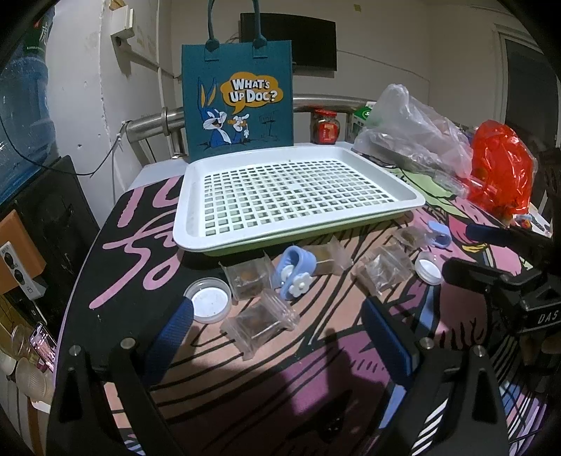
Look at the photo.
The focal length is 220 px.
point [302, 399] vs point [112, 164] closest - point [302, 399]
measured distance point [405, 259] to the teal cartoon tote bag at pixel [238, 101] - 45.6cm
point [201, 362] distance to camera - 12.8cm
